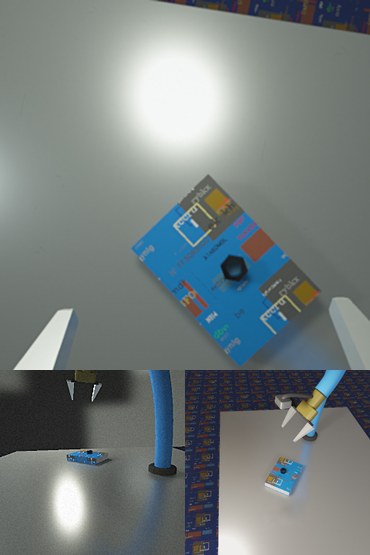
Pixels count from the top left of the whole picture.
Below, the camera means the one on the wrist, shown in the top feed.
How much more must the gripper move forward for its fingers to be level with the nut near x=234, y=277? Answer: around 16cm
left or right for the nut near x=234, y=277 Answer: right
